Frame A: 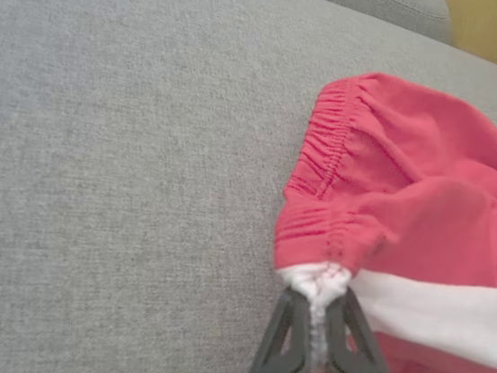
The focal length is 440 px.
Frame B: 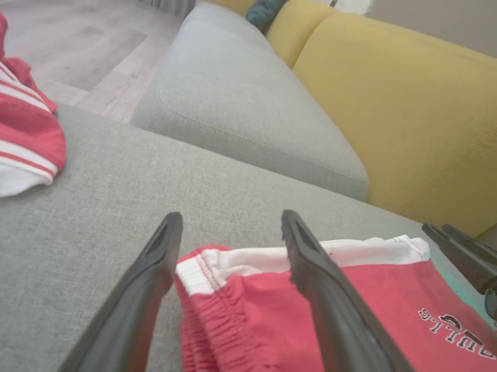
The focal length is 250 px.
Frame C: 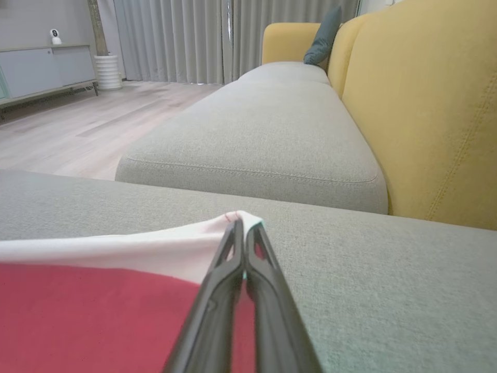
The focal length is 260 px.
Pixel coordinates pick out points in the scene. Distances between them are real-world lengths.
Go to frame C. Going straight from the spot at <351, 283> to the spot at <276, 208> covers 5 in.
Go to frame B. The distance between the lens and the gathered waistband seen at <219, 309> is 5 in.
